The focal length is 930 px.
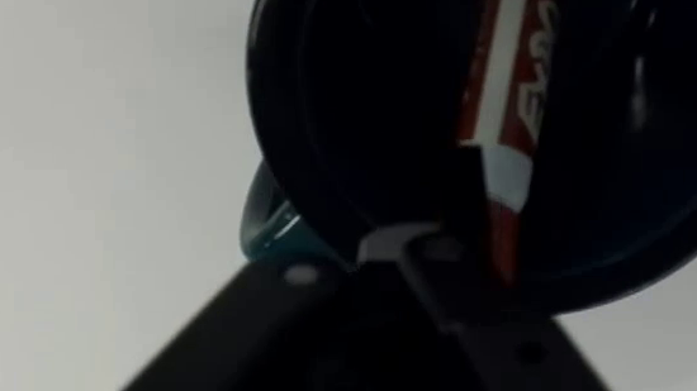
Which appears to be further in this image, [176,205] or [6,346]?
[6,346]

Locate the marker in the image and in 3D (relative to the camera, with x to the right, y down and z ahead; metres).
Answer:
(520,10), at (0.034, -0.037, 0.181)

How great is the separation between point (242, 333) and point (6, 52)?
19.5 cm

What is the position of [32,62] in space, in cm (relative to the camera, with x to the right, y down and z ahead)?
(-9.1, -3.9, 27.6)

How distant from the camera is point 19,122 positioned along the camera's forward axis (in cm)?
28.7

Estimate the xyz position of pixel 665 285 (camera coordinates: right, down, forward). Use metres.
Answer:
(0.103, 0.029, 0.299)

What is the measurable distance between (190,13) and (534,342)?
0.623ft

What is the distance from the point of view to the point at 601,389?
9.1 cm

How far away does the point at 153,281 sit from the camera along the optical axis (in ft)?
1.030

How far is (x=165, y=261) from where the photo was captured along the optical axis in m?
0.310

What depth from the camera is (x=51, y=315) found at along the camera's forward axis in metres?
0.324

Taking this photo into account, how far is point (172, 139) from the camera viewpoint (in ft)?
0.939

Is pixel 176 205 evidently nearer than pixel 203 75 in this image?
No

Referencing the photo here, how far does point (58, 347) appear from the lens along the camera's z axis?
13.02 inches

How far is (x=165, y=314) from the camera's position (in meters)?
0.320

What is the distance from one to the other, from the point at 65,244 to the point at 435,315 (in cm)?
22.3

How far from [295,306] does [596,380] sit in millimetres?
38
